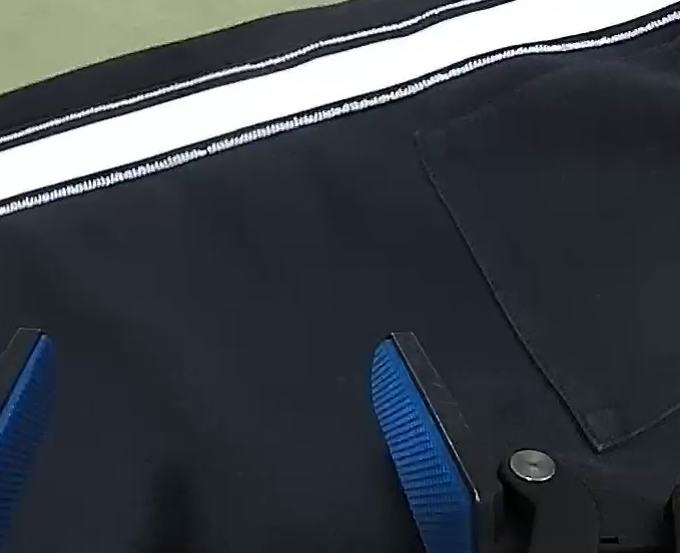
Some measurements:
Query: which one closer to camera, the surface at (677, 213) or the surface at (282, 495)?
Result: The surface at (282, 495) is closer to the camera.
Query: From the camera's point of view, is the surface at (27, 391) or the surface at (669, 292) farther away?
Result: Farther: the surface at (669, 292)
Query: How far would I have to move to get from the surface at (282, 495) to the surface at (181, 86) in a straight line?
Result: About 7.2 inches.
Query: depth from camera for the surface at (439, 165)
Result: Roughly 9.3 inches.
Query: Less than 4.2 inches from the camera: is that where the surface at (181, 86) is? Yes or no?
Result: No
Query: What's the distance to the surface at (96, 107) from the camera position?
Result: Looks like 10.3 inches.
